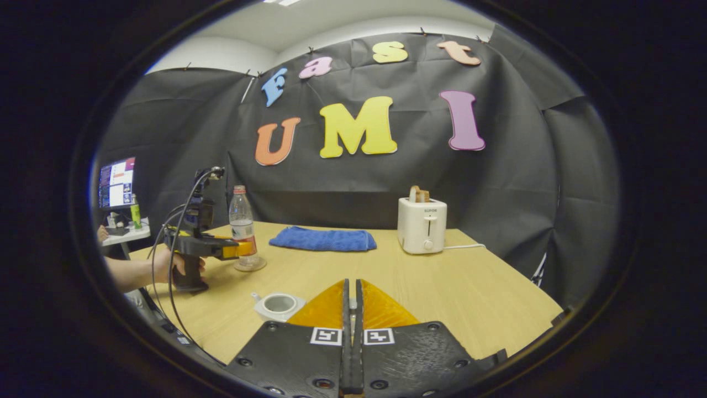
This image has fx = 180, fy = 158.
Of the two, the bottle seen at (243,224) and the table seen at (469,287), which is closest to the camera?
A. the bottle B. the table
B
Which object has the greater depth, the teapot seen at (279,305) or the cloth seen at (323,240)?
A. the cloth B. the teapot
A
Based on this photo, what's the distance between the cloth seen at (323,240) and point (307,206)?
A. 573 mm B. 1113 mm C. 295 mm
C
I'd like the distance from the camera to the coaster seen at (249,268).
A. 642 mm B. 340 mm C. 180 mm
B
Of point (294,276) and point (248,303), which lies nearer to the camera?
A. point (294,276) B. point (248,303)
B
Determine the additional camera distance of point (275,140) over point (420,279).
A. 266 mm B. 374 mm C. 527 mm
C
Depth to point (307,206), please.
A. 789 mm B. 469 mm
A
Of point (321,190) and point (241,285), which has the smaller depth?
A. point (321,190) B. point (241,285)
B
